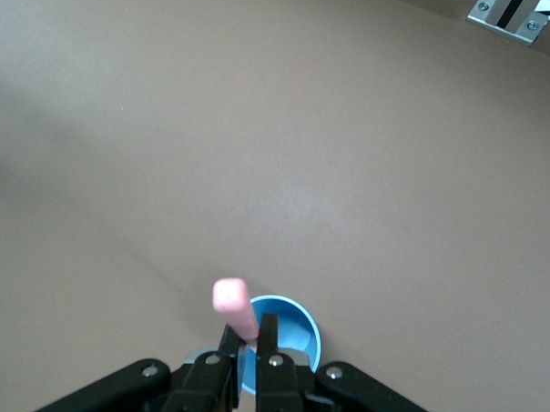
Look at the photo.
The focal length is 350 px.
How far does the camera sit from point (260, 131) in centimeters?
=> 44.3cm
How far does the camera sit from the chopstick near (232, 306) in centimeters?
=> 10.6cm
How far does the camera sit from the blue cup near (285, 336) in centimeters?
=> 36.6cm
How far does the camera sit from point (357, 128) in centimeters?
=> 42.0cm
How far does the camera sit from point (233, 233) in centimeters?
=> 41.5cm
